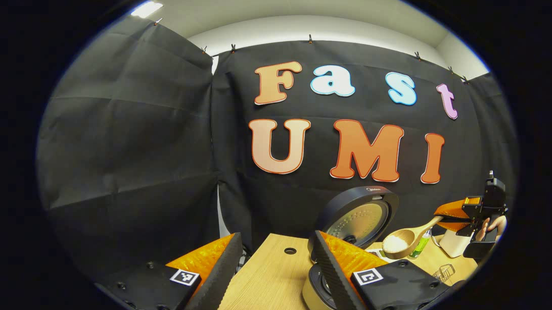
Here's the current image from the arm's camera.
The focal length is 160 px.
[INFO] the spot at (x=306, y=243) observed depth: 27.7 inches.
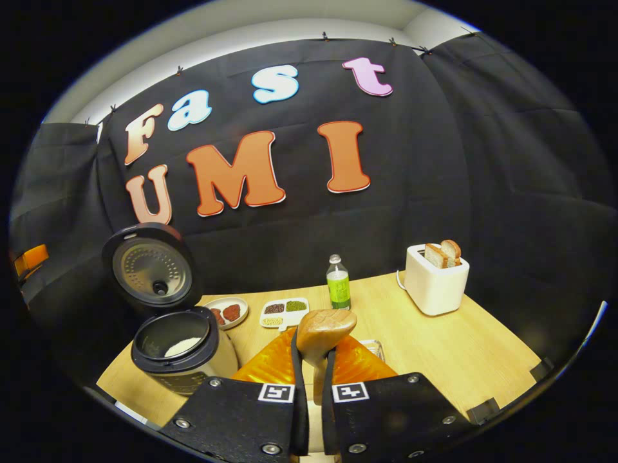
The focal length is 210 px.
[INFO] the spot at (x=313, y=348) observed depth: 4.0 inches.
